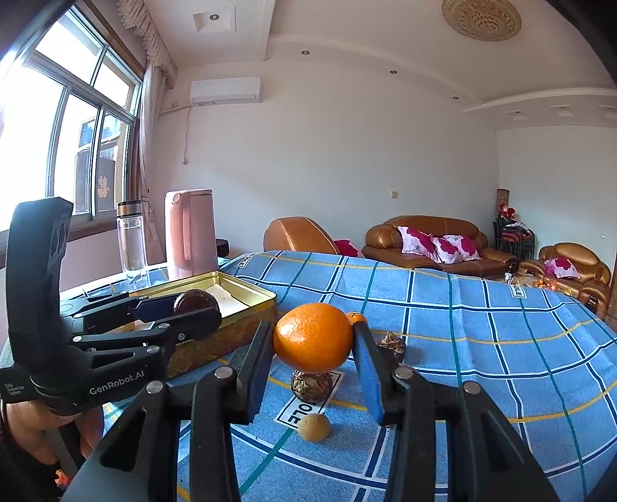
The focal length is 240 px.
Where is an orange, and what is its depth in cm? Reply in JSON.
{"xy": [313, 337], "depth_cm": 10.2}
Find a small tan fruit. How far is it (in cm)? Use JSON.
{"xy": [313, 428], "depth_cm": 15.6}
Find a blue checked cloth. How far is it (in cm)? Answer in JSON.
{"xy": [444, 316], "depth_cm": 34.8}
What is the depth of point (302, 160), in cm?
247.9
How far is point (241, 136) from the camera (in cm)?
225.3
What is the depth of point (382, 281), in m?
0.435
